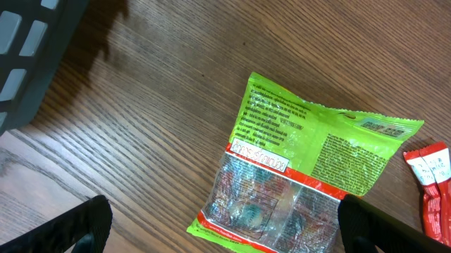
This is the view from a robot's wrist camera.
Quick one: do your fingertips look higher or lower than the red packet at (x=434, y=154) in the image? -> lower
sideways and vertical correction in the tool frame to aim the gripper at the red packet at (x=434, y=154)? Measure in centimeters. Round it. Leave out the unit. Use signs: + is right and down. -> (19, 4)
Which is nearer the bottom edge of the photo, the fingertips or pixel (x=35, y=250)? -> pixel (x=35, y=250)
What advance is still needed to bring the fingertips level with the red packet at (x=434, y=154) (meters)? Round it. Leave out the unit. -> 0.10
